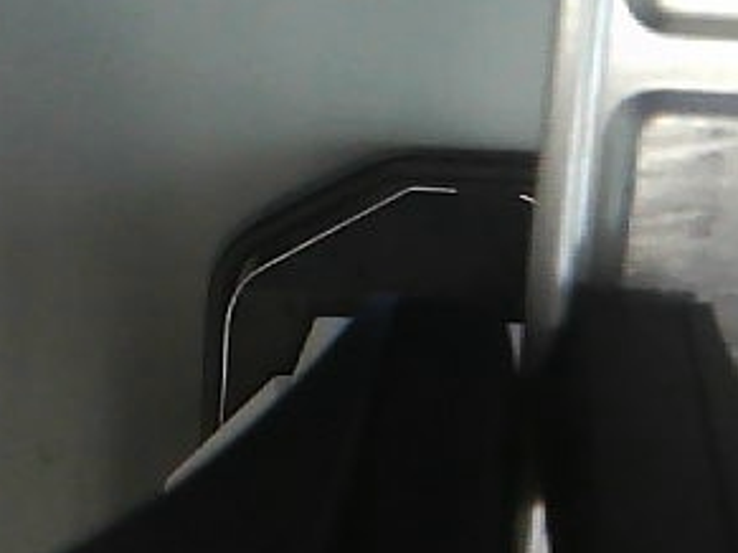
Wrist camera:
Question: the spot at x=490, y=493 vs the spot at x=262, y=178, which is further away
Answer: spot at x=262, y=178

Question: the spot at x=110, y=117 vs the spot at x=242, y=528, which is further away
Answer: spot at x=110, y=117

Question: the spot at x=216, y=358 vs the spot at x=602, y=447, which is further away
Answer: spot at x=216, y=358

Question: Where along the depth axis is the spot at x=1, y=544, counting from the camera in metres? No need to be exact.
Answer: 1.05

